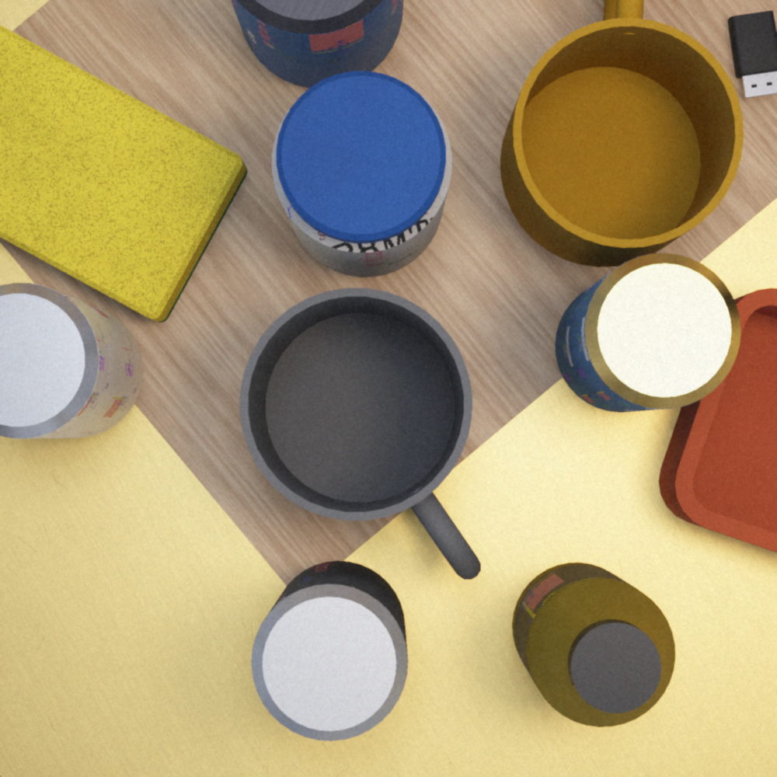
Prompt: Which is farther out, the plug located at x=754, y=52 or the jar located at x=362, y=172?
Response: plug

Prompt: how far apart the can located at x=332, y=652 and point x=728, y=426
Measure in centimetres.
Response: 21.7

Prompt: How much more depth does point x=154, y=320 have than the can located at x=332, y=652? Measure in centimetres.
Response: 12.5

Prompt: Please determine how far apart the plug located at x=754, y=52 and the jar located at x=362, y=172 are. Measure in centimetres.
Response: 21.2

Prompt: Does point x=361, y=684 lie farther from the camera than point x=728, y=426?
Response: Nope

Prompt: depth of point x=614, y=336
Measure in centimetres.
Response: 69.1

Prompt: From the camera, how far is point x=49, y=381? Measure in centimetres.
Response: 69.1

